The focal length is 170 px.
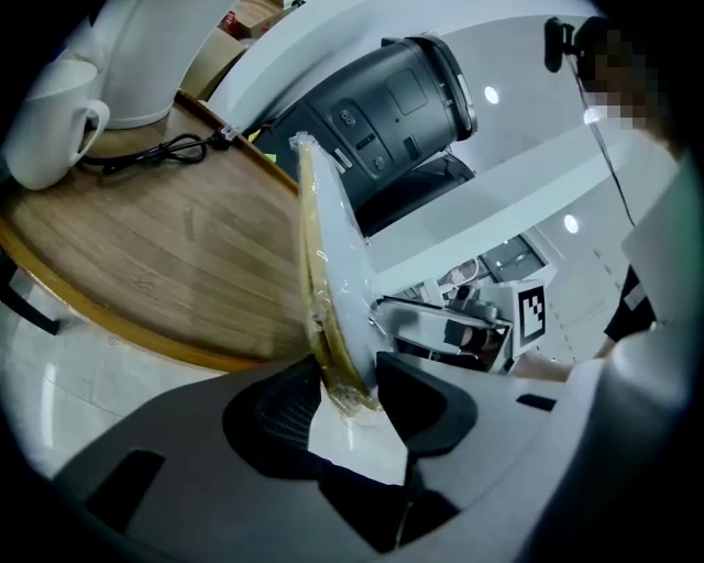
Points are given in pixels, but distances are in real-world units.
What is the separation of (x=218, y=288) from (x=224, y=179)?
0.146 meters

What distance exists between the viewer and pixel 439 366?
6.8 cm

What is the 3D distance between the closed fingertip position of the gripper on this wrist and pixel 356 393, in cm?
2.8

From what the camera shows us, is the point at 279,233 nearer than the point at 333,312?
No

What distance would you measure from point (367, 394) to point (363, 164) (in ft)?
2.549

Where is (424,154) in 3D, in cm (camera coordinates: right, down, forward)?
(33.9, -56.2, 62.3)

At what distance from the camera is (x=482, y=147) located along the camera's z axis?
11.474 ft

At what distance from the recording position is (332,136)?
1.721 ft

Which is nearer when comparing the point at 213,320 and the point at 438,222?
the point at 213,320

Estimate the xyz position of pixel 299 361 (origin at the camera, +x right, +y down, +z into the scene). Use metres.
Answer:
(-0.026, 0.044, 0.080)

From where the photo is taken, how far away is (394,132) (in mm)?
531

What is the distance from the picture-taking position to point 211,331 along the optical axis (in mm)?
102

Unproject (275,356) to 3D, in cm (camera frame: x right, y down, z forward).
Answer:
(-6.8, 7.3, 13.6)

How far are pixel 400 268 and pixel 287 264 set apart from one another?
550mm

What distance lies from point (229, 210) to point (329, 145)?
0.592 metres

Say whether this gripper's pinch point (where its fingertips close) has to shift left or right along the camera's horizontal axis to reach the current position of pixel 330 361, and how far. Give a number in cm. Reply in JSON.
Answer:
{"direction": "left", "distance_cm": 1.9}

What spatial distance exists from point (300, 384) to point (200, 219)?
17.1 centimetres

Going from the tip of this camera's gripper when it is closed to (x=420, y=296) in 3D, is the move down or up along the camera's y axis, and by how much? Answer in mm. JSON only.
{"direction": "down", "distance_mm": 42}

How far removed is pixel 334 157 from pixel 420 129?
383 millimetres

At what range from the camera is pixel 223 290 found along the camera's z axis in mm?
123

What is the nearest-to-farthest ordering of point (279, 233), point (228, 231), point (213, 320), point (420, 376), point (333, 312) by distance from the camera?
point (420, 376), point (333, 312), point (213, 320), point (228, 231), point (279, 233)

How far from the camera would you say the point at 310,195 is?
3.83 inches

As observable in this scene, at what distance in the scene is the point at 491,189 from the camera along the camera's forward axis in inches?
20.09

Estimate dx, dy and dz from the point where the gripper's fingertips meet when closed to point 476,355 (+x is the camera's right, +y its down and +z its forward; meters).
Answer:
(0.106, 0.018, 0.010)

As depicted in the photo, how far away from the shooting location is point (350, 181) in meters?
0.692

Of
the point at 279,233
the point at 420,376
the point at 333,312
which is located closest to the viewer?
the point at 420,376

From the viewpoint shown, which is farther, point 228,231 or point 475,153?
point 475,153
